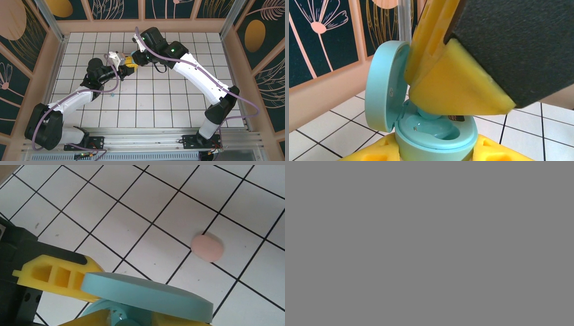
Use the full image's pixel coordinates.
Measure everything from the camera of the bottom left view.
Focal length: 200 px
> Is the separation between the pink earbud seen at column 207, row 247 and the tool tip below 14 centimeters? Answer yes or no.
No
